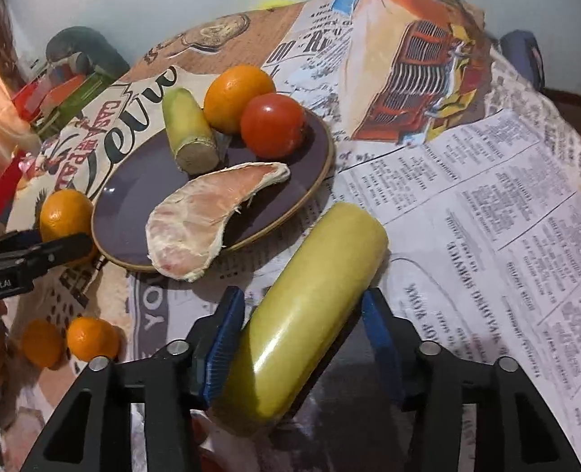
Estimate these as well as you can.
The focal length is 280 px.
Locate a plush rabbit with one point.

This photo doesn't show any plush rabbit.

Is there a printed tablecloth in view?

Yes.

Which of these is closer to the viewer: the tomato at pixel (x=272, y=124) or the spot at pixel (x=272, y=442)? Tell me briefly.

The spot at pixel (x=272, y=442).

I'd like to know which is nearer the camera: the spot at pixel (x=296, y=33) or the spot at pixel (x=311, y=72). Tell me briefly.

The spot at pixel (x=311, y=72) is nearer.

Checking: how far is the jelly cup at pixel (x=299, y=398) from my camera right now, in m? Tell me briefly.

I can't see the jelly cup here.

